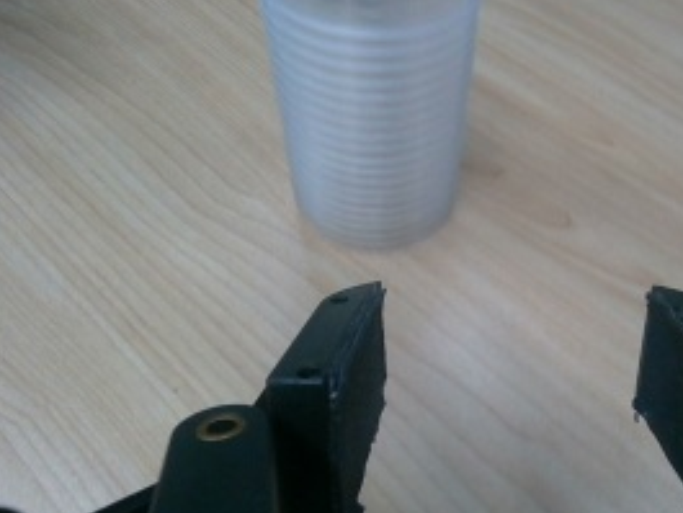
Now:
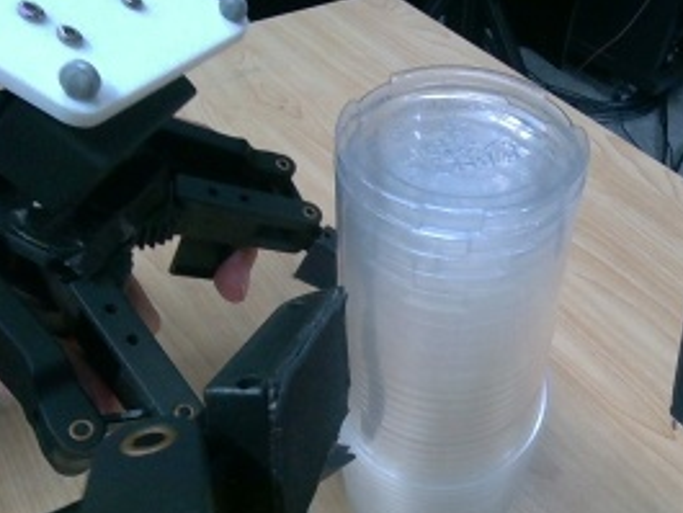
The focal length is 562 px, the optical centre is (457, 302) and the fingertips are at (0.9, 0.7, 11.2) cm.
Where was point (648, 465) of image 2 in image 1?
[588, 164]
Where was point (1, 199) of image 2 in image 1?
out of view
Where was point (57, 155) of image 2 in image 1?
out of view
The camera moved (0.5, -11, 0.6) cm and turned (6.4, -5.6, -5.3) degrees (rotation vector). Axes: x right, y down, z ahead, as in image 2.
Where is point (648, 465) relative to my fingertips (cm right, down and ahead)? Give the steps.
Same point in image 1: (588, 164)
Lens distortion: small
With the camera's turn undone = (588, 164) rotated by (-6.4, 5.6, 5.3) degrees = (654, 241)
Disparity in y = 241 - 465 = -224 px
Pixels from centre = 241 - 302 = -61 px
Depth = (focal length * move down - pixels from centre * move ahead) / disparity = (562 * (-11) - (-61) * 0.6) / (-224) = (-6182 - (-36.6)) / (-224) = -6145.4 / (-224) = 27.4 cm
Right of the camera = (x - centre x) * depth / focal length = (648 - 457) * 27.4 / 562 = 9.3 cm
Down from the camera = (y - centre y) * depth / focal length = (465 - 302) * 27.4 / 562 = 7.9 cm
From the fingertips = (right, down, depth) - fingertips = (9.3, 7.9, 27.4) - (0.9, 0.7, 11.2) = (8.4, 7.2, 16.2) cm
Between the fingers? no
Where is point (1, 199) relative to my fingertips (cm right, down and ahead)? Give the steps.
Same point in image 1: out of view, so can't triangulate
Depth ~ 13.8 cm
Right of the camera = (x - centre x) * depth / focal length = (1 - 457) * 13.8 / 562 = -11.2 cm
Down from the camera = (y - centre y) * depth / focal length = (199 - 302) * 13.8 / 562 = -2.5 cm
From the fingertips = (right, down, depth) - fingertips = (-11.2, -2.5, 13.8) - (0.9, 0.7, 11.2) = (-12.1, -3.2, 2.6) cm
Between the fingers? no
